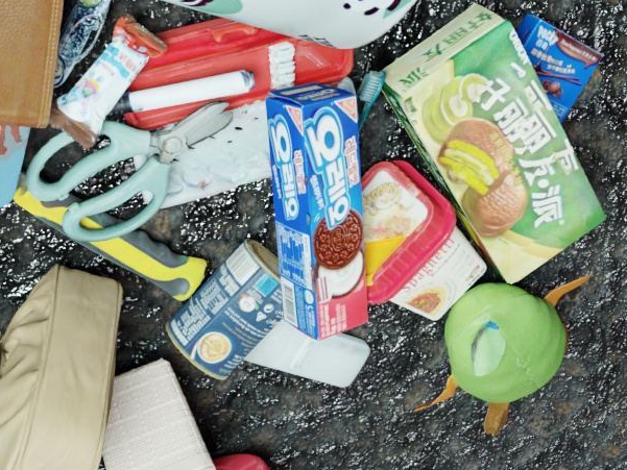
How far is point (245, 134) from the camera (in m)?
0.79
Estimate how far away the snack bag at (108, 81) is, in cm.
71.3
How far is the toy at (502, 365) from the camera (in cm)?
98.0
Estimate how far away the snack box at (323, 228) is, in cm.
79.6
